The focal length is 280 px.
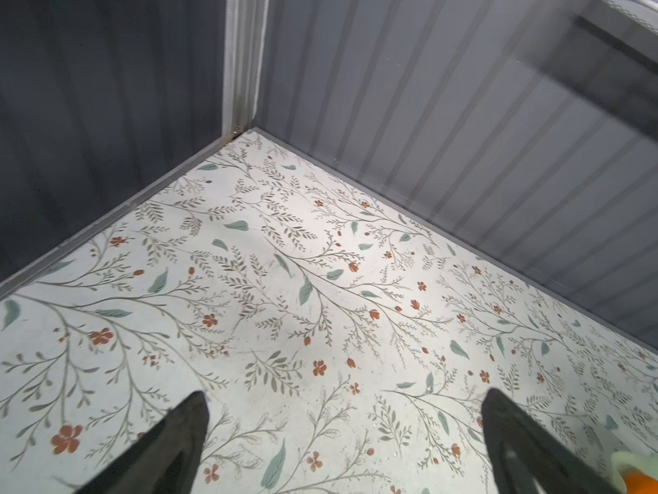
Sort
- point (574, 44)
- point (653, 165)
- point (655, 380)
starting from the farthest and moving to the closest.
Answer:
point (655, 380) → point (653, 165) → point (574, 44)

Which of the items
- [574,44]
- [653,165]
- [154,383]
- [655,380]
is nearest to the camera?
[154,383]

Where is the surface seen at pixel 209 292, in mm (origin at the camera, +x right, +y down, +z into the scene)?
(-135, 48, 326)

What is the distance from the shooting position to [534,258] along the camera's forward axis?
0.545 metres

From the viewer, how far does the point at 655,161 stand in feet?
1.259

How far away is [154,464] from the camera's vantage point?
0.071m

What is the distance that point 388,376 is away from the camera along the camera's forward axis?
32.8 cm

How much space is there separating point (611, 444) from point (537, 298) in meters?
0.220

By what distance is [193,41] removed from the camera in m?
0.403

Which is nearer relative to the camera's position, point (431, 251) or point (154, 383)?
point (154, 383)

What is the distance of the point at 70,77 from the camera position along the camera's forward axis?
28.6cm

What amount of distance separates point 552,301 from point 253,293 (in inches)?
22.14

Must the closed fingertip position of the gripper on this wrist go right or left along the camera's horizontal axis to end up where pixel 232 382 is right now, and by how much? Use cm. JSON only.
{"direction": "left", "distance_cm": 9.9}

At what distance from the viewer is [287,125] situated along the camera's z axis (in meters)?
0.568

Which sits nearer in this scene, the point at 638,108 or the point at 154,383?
the point at 154,383

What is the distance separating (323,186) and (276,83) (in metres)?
0.202

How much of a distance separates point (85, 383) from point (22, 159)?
0.207 metres

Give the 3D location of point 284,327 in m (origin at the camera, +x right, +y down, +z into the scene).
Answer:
(-0.050, 0.088, 0.327)

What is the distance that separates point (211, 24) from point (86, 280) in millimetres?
367

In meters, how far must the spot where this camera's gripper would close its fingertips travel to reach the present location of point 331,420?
0.221

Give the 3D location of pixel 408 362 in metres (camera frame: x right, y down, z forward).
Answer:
(0.102, 0.137, 0.347)

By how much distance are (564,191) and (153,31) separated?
64.2 cm

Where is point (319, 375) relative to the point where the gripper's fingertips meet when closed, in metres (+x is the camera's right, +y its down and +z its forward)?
(-0.014, 0.081, 0.212)

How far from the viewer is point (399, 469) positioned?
274 mm

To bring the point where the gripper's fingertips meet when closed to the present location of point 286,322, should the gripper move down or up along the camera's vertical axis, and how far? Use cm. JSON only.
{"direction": "down", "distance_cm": 3.3}

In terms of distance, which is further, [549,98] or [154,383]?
[549,98]

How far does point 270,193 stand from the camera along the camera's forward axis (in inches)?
17.84
